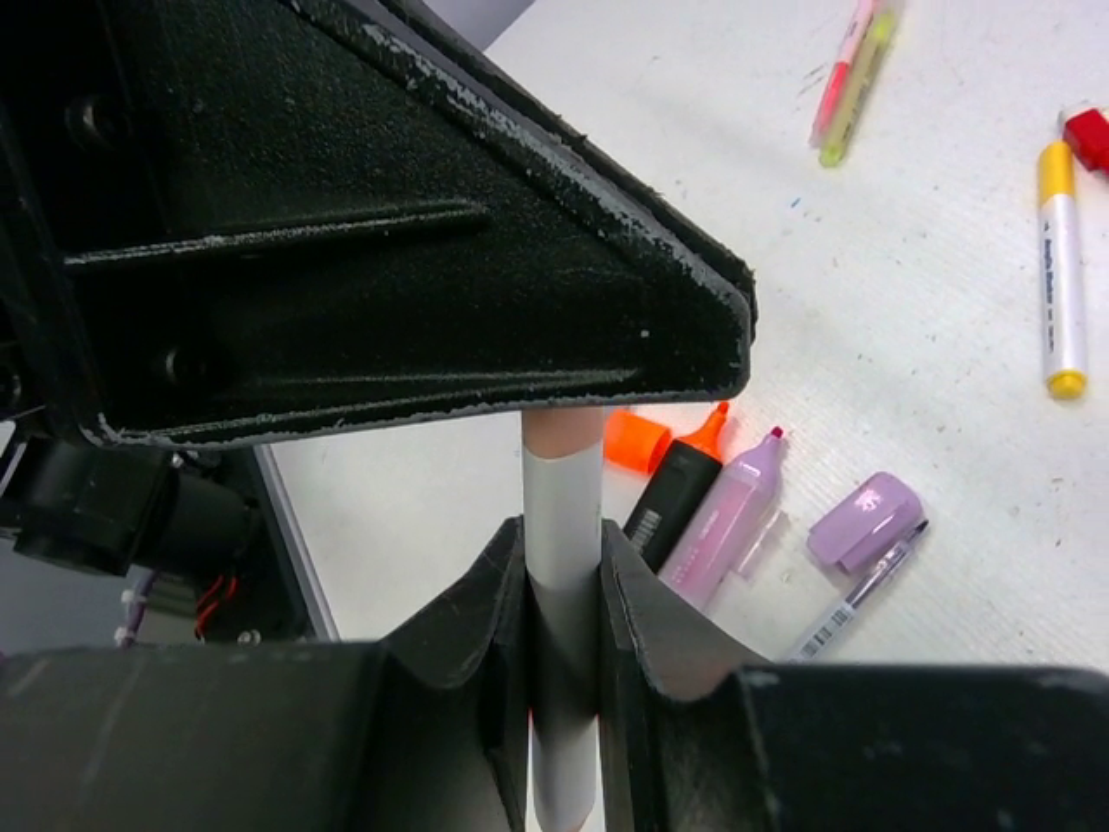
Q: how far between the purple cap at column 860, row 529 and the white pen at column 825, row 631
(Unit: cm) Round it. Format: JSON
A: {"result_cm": 4}
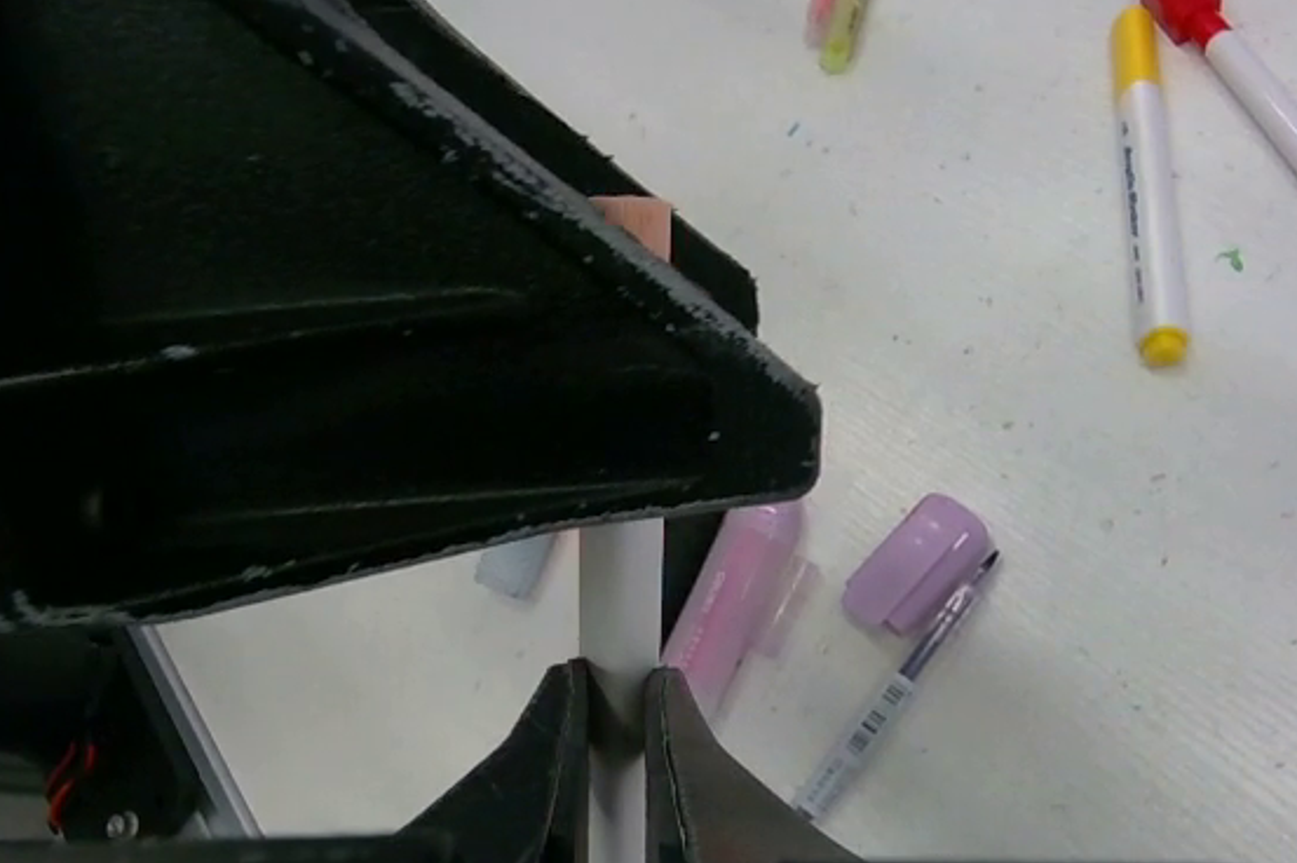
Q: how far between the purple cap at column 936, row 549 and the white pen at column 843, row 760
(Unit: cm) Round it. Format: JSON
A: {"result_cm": 7}
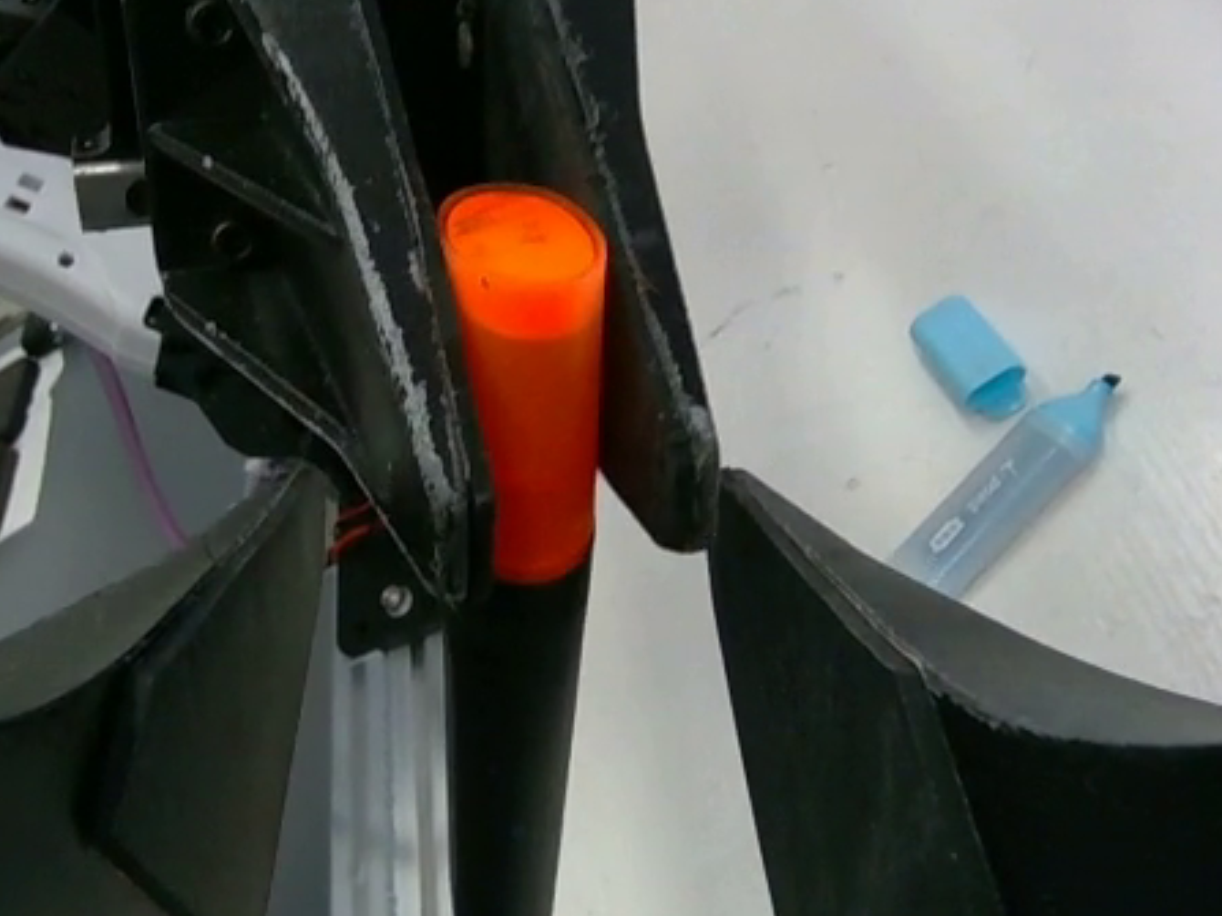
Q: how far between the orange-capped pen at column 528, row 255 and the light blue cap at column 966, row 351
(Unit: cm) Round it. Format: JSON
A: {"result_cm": 31}
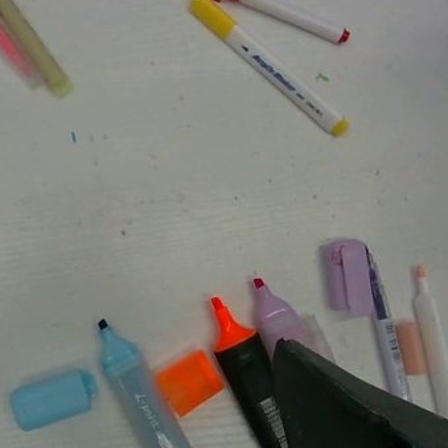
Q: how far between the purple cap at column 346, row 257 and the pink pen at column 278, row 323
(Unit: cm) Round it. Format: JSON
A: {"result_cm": 6}
